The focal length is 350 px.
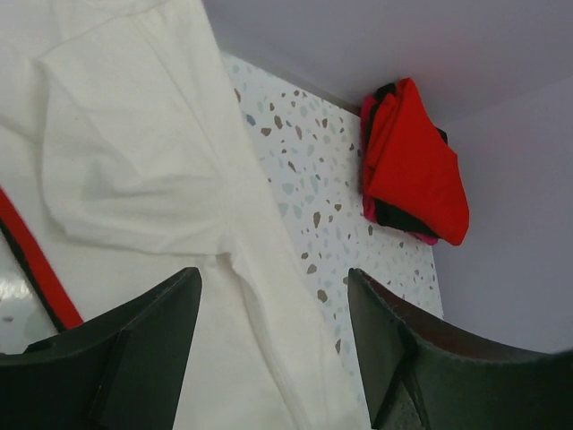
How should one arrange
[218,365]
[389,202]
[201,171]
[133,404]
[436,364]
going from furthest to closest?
[389,202] → [201,171] → [218,365] → [133,404] → [436,364]

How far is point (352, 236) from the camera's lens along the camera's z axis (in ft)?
1.751

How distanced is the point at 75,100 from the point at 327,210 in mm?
328

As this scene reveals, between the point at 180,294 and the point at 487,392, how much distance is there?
3.82 inches

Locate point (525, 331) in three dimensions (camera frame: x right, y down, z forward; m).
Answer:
(0.456, 0.221, 0.673)

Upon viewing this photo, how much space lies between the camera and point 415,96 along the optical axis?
0.590 metres

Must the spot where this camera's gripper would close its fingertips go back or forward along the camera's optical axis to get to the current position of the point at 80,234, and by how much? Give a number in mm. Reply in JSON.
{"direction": "forward", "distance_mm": 112}

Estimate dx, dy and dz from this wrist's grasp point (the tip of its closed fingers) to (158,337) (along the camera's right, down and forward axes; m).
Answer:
(-0.030, 0.010, -0.049)

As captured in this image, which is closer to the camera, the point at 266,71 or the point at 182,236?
the point at 182,236

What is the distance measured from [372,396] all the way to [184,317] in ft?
0.226

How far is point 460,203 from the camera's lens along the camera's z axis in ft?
2.102

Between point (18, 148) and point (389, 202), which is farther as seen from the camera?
point (389, 202)

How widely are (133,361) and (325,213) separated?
0.422 m

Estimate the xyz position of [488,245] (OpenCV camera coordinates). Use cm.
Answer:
(41.0, 5.8, 72.3)

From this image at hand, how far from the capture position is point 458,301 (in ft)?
2.477

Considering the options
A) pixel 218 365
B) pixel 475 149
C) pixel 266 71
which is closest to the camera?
pixel 218 365

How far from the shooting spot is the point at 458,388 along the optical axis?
54mm

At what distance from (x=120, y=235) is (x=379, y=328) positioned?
24.6cm

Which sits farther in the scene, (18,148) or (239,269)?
(239,269)

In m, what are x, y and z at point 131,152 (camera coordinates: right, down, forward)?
(-0.141, -0.057, 0.303)

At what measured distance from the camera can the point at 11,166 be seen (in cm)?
23.8

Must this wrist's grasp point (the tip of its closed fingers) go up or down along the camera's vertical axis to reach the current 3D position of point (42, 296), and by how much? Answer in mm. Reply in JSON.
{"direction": "down", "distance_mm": 30}

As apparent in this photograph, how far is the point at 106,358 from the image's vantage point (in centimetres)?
7.2

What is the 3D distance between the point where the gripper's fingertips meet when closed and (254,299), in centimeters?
23.2

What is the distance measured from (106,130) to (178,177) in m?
0.072

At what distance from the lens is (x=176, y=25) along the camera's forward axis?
36.8cm

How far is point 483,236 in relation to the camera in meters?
0.731
